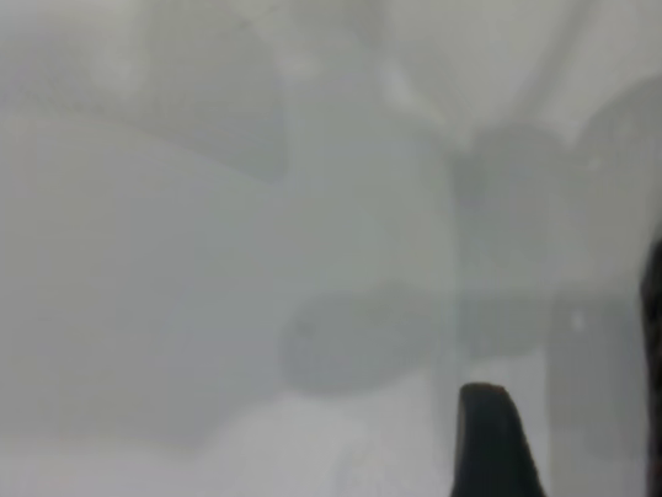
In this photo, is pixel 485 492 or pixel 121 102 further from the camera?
pixel 121 102

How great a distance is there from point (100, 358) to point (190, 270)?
29 mm

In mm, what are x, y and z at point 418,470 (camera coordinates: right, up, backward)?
(24, -60, -203)

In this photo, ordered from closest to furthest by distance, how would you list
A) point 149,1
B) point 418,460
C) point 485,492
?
point 485,492 < point 149,1 < point 418,460

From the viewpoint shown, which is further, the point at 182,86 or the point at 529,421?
the point at 529,421

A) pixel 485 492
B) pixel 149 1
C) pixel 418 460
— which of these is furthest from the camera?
pixel 418 460

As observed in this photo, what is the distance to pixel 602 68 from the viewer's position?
184 mm

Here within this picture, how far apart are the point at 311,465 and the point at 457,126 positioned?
0.094m

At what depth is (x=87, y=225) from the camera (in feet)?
0.543

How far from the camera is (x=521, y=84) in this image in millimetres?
180

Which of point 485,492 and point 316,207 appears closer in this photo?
point 485,492

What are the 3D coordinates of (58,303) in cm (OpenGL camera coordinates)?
(-6.0, -1.2, -16.8)

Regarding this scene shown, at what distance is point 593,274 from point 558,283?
0.035ft

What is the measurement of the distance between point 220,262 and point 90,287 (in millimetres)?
29

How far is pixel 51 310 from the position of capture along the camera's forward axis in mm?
169

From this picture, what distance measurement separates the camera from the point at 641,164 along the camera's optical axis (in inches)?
7.64

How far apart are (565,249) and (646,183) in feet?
0.090

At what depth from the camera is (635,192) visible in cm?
19.6

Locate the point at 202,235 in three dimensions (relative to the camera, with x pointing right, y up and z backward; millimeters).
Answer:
(-29, 3, -172)

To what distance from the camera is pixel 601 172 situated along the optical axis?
0.629ft

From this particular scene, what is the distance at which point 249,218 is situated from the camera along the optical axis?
0.173 m

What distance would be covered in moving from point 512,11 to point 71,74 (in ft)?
0.321

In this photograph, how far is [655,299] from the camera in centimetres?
20.8
